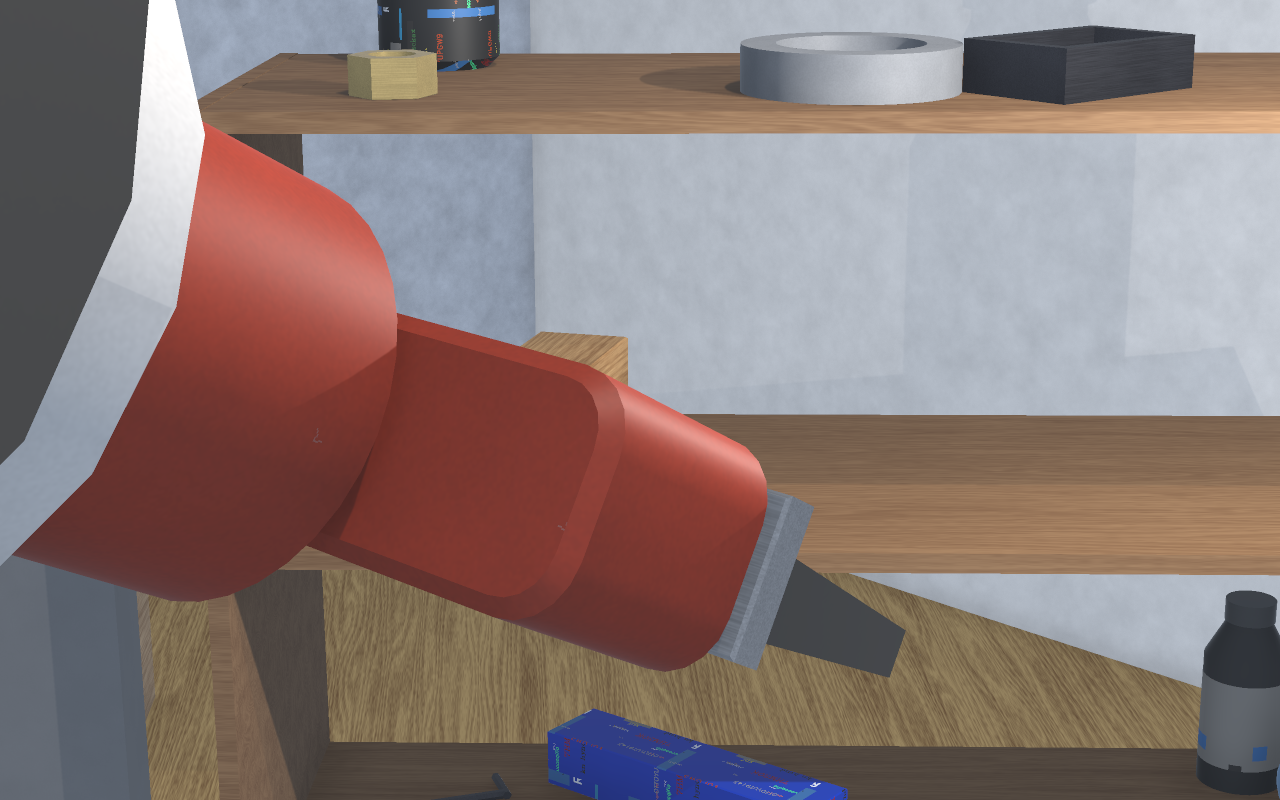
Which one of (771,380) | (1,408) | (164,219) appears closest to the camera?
(1,408)

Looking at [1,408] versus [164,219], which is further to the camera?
[164,219]

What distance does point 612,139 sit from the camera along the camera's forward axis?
387.3cm

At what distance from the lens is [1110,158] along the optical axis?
10.185ft

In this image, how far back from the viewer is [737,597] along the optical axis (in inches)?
9.62

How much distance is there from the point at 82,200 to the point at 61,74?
10mm

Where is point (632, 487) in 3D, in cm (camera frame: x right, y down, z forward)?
(-0.1, 0.9, 22.3)

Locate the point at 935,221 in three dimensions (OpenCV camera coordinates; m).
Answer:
(0.462, -0.279, 3.363)

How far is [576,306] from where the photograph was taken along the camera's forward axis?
4.032m

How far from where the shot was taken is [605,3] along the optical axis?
382.1 cm

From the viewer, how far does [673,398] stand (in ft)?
12.737

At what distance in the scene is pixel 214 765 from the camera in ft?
9.571

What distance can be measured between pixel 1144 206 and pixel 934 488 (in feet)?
6.609

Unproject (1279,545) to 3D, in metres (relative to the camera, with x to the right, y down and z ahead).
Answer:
(0.321, 0.073, 1.077)

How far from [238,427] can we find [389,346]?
2.3 centimetres

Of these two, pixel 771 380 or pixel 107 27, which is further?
pixel 771 380

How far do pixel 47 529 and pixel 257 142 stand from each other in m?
0.960

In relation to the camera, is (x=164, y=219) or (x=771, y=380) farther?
(x=771, y=380)

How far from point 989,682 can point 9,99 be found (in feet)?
10.182

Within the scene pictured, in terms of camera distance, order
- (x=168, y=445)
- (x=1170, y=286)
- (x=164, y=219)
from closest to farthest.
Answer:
(x=164, y=219), (x=168, y=445), (x=1170, y=286)

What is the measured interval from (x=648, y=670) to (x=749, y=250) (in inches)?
32.04

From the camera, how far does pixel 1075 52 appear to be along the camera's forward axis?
1028 mm

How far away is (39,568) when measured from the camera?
4.080 ft
